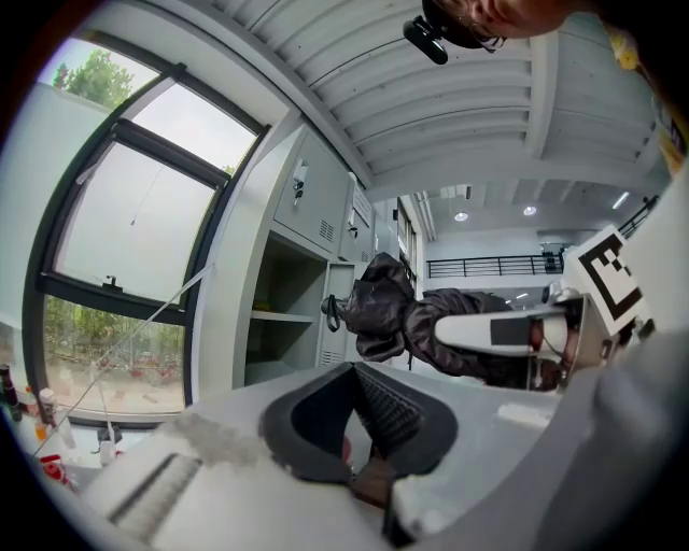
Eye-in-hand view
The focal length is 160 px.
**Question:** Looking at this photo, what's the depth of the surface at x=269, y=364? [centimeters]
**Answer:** 56.9 cm.

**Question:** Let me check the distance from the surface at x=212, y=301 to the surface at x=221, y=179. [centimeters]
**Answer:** Estimated: 83.8 cm.

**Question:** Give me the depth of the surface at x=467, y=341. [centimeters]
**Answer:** It's 10.2 cm away.

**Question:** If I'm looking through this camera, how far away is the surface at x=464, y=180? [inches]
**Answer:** Its depth is about 50.7 in.

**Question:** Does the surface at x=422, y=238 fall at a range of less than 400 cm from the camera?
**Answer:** no

